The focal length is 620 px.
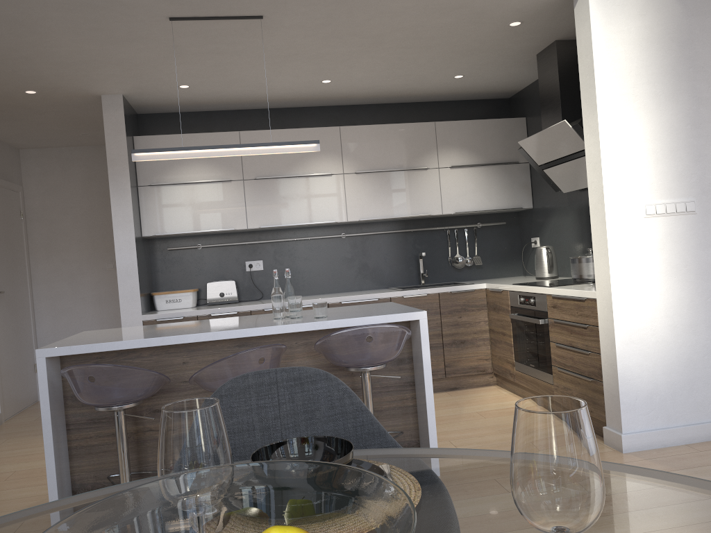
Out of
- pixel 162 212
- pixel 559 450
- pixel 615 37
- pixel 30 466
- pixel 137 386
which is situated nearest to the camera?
pixel 559 450

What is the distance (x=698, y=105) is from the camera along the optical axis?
3.33 meters

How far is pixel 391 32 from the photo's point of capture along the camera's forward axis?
3758 millimetres

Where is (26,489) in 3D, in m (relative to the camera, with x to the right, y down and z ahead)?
(-1.85, 1.25, 3.46)

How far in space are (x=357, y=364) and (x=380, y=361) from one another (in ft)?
0.34

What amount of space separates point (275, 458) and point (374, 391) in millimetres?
2274

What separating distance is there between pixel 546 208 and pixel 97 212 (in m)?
4.36

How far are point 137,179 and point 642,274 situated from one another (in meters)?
3.68

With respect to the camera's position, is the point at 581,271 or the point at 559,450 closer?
the point at 559,450

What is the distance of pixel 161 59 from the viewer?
12.8 ft

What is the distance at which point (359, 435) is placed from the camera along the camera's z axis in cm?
143

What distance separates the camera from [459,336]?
16.4 ft

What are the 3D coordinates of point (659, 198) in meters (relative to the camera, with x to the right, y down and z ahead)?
(1.62, -0.37, 3.29)

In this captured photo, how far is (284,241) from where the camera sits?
5358 millimetres

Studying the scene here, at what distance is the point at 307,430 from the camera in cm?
143

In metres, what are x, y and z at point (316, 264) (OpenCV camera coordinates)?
(-0.34, -0.02, 5.40)

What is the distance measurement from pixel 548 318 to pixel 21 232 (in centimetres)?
497

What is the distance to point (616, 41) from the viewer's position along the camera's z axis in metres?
3.25

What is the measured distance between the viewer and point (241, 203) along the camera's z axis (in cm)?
499

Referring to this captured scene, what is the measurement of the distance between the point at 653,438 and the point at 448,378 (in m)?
1.93

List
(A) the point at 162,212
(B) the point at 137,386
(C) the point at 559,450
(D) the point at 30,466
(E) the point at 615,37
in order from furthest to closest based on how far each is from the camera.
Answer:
(A) the point at 162,212, (D) the point at 30,466, (E) the point at 615,37, (B) the point at 137,386, (C) the point at 559,450

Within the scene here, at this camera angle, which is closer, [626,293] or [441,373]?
[626,293]
